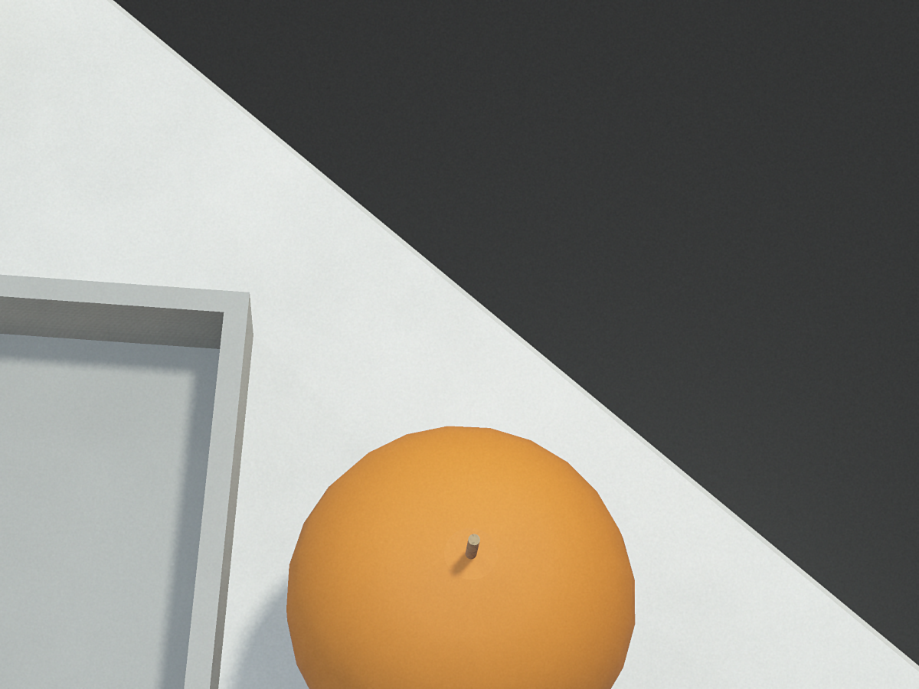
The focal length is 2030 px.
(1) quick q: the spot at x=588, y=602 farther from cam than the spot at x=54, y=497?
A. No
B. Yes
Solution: A. No
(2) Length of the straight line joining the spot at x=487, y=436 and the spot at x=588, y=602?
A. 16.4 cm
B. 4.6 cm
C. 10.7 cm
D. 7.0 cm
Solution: B. 4.6 cm
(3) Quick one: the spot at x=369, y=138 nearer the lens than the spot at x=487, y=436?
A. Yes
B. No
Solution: B. No
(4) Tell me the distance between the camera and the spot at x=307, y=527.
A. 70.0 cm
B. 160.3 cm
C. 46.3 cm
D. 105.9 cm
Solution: C. 46.3 cm
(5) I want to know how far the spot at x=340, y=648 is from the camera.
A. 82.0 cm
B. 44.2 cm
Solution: B. 44.2 cm
